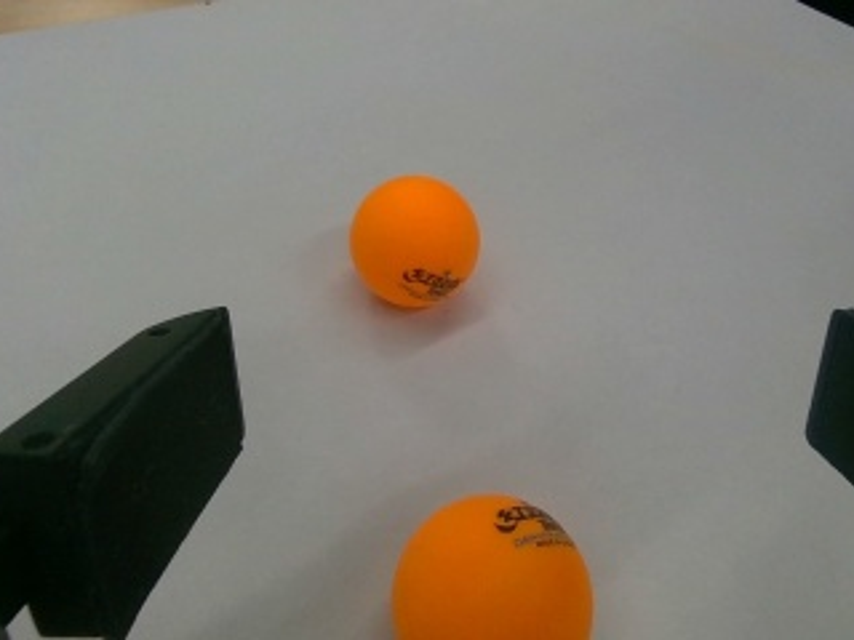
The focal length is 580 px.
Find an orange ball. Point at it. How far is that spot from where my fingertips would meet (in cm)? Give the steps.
Where the fingertips would meet: at (513, 330), depth ≈ 11.2 cm
Orange ball: at (492, 574), depth ≈ 10.4 cm
Forward = object depth − fingertip depth = 10.4 − 11.2 = -0.8 cm
Right of the fingertips ≈ -0.4 cm
Down from the fingertips ≈ 4.4 cm
Total distance = √(forward² + right² + down²) = √((-0.8)² + (-0.4)² + 4.4²) = 4.5 cm
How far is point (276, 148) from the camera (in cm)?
23.4
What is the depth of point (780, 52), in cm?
36.7
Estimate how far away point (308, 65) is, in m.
0.28
